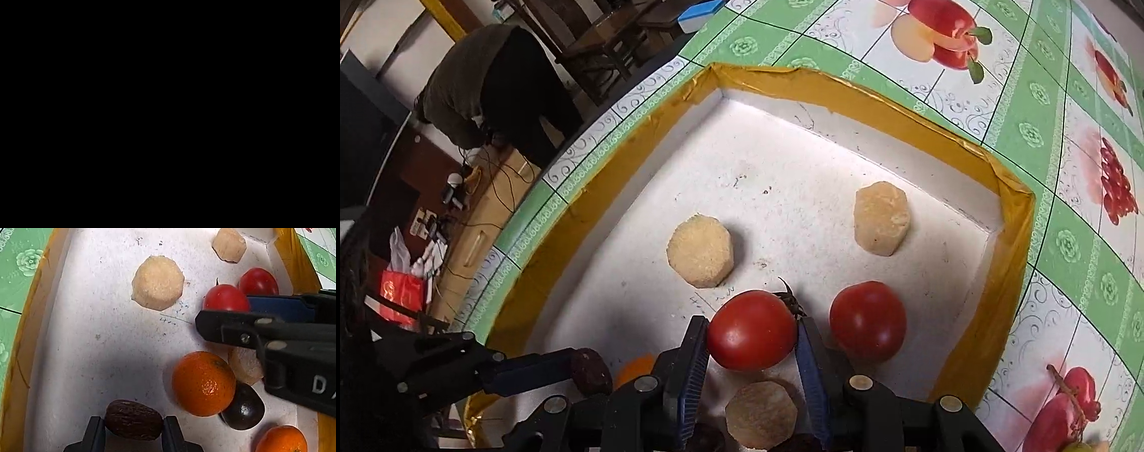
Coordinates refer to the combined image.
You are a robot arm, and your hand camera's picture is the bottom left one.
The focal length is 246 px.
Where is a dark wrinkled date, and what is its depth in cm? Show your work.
Pixel: (134, 419)
Endpoints: (130, 439), (137, 401)
Apparent size = sqrt((137 - 130)**2 + (439 - 401)**2) = 39 px
Actual size ~ 1.9 cm
Depth = focal length * actual size / apparent size = 246 * 1.9 / 39 = 12.0 cm
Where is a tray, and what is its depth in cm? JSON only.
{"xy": [49, 290], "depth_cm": 12.8}
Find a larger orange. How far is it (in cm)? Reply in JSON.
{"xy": [203, 384], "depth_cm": 11.5}
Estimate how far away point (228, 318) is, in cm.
11.7
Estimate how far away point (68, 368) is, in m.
0.133
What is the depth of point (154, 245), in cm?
17.0
